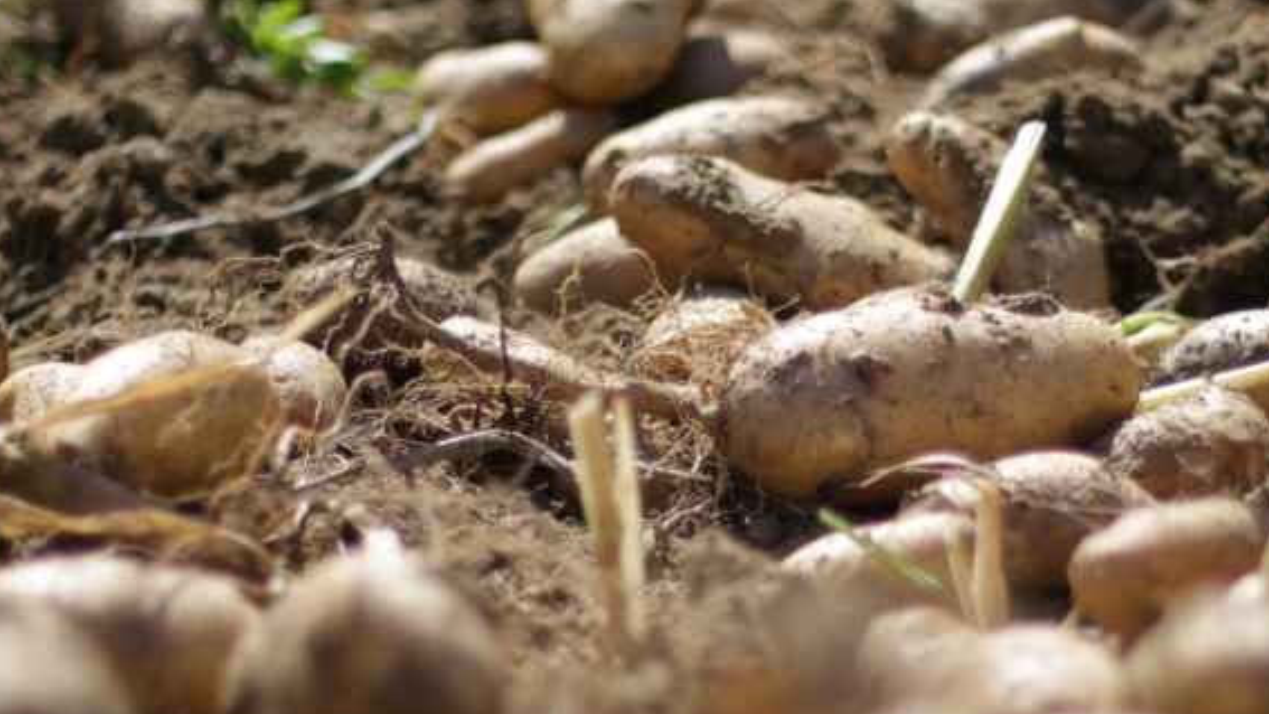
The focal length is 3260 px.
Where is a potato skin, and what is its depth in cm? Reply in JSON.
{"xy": [918, 388], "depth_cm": 76.2}
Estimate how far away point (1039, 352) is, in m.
0.769
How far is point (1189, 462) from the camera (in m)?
0.754
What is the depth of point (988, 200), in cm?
84.9
